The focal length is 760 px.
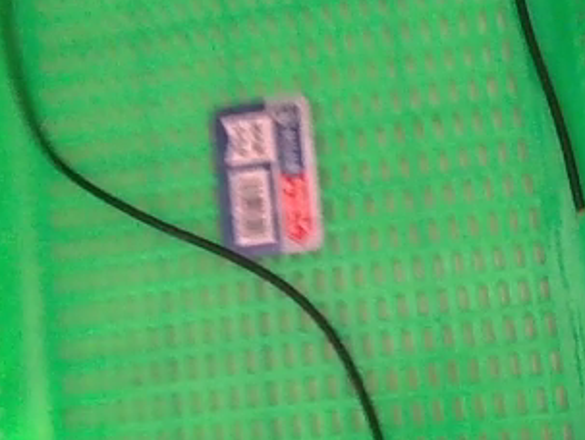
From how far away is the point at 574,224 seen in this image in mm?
240

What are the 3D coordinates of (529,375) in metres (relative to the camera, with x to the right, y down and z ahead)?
(0.075, 0.049, 0.234)

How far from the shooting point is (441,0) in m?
0.264

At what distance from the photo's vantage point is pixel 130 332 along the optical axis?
0.263 metres

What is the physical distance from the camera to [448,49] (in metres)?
0.261

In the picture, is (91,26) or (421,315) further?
(91,26)

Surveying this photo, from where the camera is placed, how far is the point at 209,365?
255mm

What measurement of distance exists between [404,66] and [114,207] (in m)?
0.112

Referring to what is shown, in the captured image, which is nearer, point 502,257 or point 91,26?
point 502,257

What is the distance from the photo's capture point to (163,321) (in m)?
0.261

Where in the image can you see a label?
(269,176)

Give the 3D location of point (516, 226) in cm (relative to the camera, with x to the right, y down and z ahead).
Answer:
(7.3, 0.2, 24.4)

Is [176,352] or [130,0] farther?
[130,0]

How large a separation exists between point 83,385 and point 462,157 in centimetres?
15.1

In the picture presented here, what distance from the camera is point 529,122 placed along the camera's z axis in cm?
25.0

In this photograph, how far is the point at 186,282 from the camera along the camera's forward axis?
0.262m

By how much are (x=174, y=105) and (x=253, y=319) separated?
0.082 metres

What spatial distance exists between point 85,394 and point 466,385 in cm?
12.9
